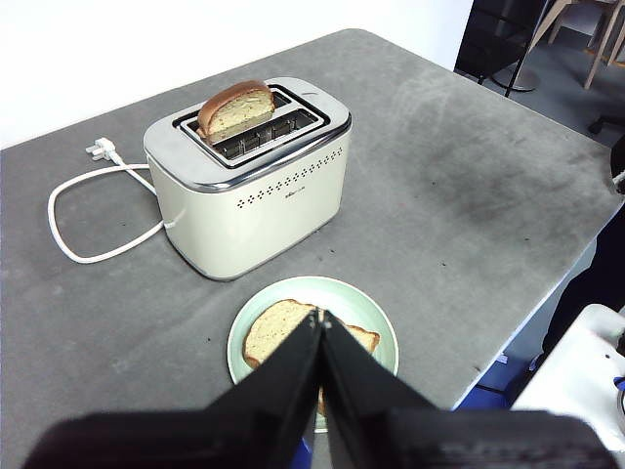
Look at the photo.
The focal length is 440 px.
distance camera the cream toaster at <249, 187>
Roughly 48.7 centimetres from the viewpoint.

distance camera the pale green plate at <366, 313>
Roughly 57.4 centimetres from the viewpoint.

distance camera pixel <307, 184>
Roughly 56.2 centimetres from the viewpoint.

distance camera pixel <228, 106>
Roughly 50.2 centimetres from the viewpoint.

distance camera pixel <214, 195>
Roughly 47.1 centimetres from the viewpoint.

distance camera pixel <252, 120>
Roughly 53.9 centimetres from the viewpoint.

